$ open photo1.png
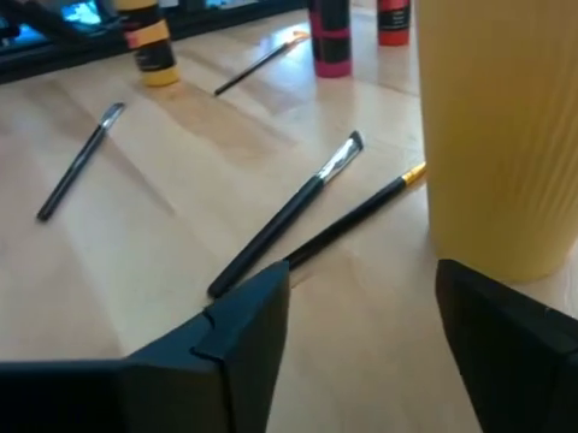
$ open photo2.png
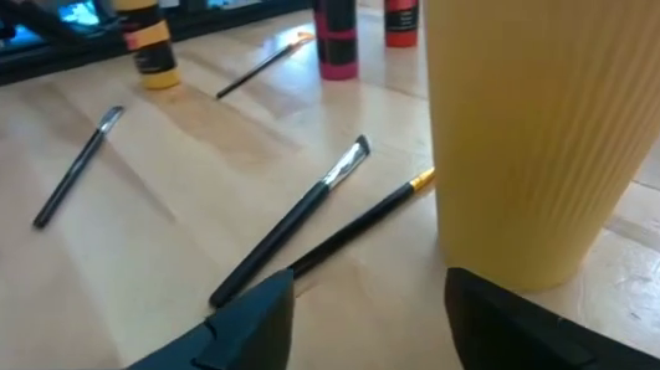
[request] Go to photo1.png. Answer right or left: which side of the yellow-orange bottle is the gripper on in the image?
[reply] Right.
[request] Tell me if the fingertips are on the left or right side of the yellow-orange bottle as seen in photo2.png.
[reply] Right.
